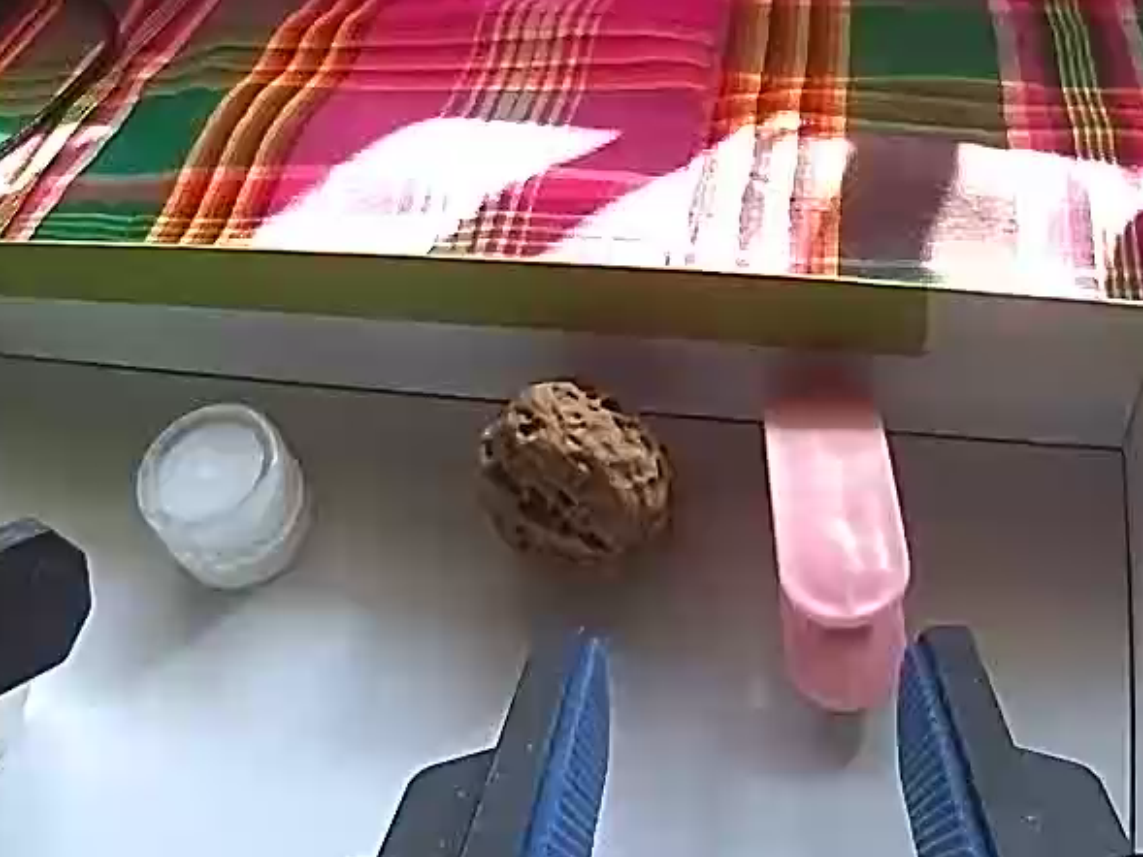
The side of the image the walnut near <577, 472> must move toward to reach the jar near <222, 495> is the left.
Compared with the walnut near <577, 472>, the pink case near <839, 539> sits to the right in the photo.
